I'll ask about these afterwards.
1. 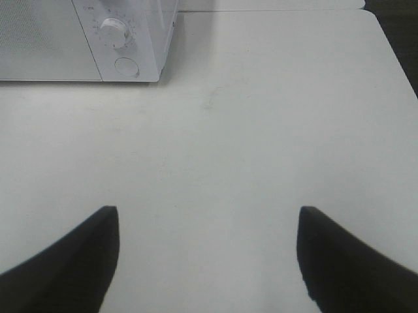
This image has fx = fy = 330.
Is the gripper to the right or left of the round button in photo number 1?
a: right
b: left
a

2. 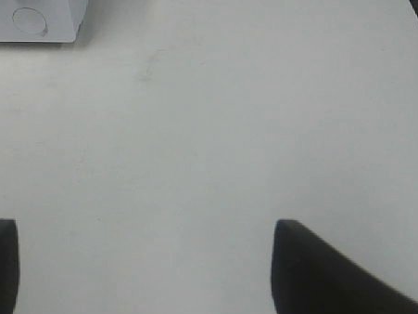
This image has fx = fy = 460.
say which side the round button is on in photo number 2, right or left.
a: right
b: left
b

